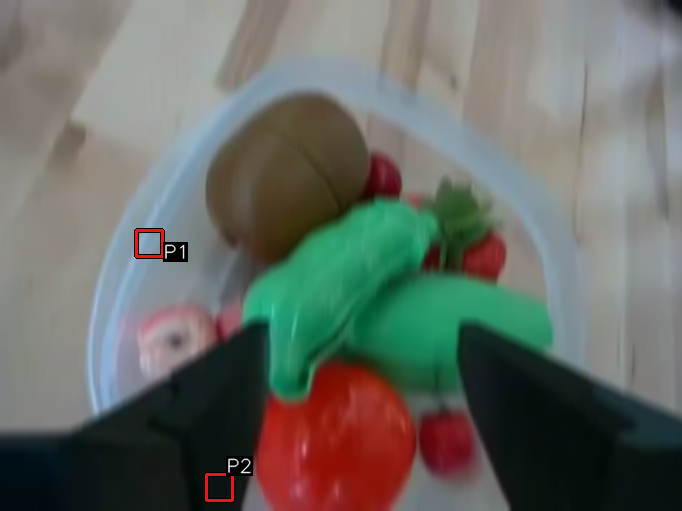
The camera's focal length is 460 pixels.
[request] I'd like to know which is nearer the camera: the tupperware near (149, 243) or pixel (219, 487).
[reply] pixel (219, 487)
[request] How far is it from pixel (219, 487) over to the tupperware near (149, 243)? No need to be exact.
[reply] 12 cm
